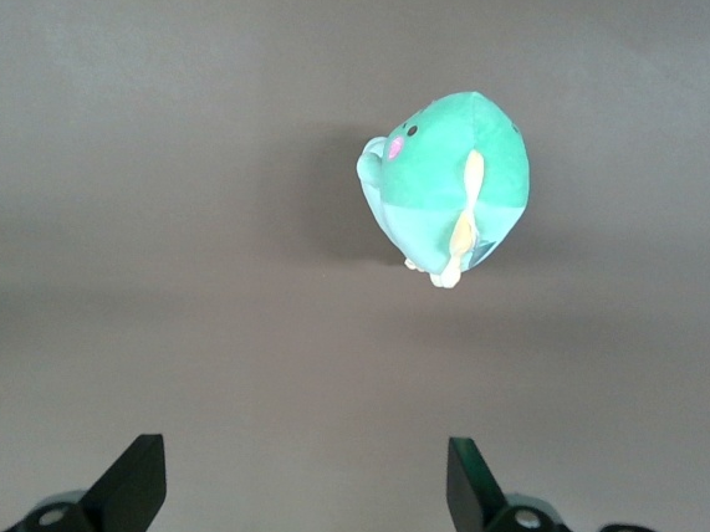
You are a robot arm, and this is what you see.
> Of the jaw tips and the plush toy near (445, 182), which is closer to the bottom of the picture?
the jaw tips
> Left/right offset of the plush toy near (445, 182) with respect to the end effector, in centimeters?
right 7.8
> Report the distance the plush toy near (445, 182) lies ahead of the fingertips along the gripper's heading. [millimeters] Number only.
153
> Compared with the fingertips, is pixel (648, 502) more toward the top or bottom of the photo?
bottom
